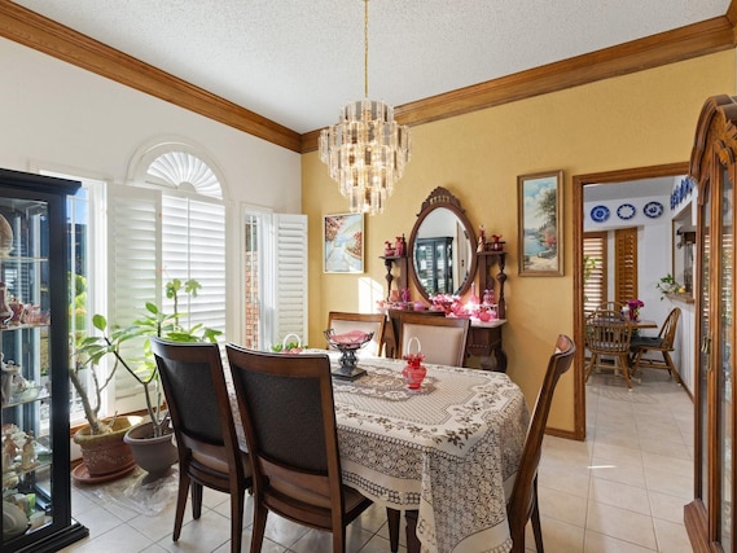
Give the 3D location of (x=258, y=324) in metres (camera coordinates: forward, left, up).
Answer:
(4.02, 1.12, -0.49)

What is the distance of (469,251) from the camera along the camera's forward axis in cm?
342

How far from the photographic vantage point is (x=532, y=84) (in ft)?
10.1

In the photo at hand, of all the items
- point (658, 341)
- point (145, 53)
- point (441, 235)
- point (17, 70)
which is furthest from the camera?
point (658, 341)

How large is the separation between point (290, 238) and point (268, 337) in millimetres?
1045

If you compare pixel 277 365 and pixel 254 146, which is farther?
pixel 254 146

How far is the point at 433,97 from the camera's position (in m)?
3.49

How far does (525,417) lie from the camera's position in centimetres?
177

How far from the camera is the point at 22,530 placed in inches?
73.2

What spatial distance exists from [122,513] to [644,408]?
426 centimetres

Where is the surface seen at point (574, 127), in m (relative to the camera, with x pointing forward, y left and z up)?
(2.97, -1.60, 1.15)

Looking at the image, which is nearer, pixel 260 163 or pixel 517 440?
pixel 517 440

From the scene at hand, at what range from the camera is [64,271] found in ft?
6.55

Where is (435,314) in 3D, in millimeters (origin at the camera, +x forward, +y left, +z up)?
(3367, -589, -326)

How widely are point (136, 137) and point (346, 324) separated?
6.93 feet

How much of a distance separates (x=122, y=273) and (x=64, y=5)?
165cm

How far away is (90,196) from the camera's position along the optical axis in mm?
2806

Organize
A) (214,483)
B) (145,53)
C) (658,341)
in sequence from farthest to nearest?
(658,341), (145,53), (214,483)

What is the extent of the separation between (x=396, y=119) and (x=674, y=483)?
11.5 feet

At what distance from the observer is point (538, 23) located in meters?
2.45

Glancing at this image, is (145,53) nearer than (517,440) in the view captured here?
No

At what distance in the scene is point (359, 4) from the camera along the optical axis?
2268mm

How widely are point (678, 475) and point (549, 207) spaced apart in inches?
79.1
